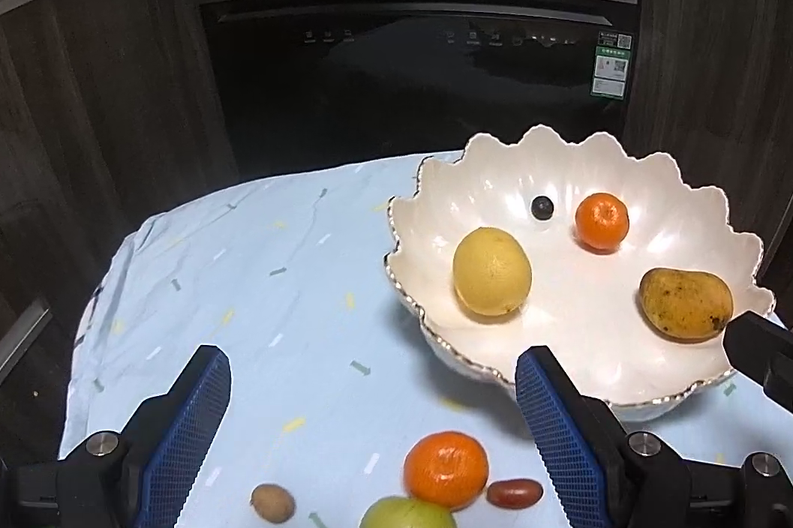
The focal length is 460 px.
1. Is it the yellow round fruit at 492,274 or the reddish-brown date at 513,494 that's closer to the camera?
The reddish-brown date sits closer.
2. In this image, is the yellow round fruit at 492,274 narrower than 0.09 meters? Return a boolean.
true
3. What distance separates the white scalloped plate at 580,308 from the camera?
31.3 centimeters, roughly.
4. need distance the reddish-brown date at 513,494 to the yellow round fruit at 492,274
Around 14.3 centimeters, point to point.
